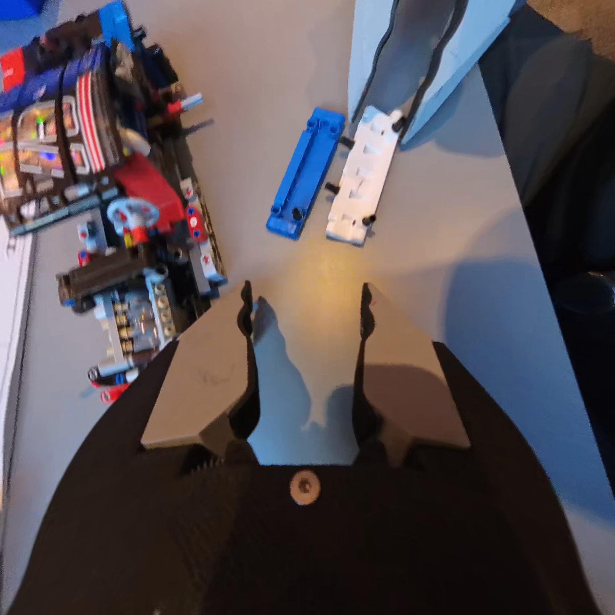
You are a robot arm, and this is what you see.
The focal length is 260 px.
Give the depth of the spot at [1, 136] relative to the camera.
approximately 12.9 cm

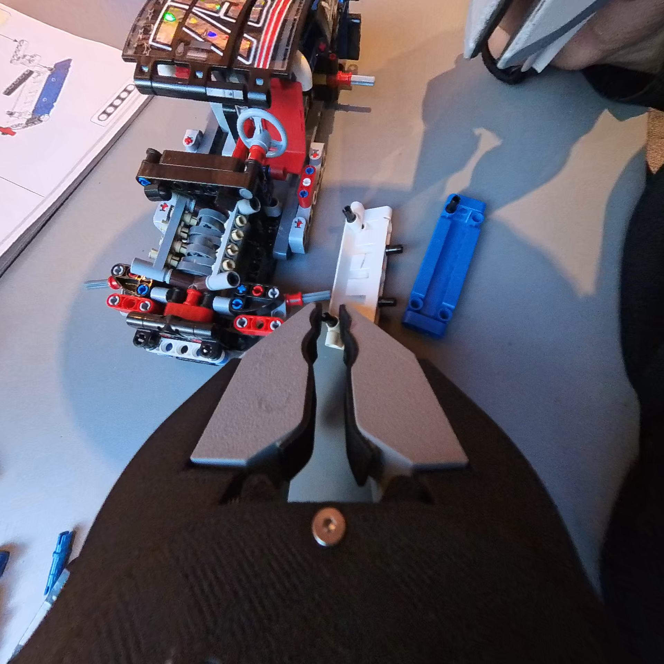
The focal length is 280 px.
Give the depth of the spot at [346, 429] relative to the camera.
approximately 8.0 cm

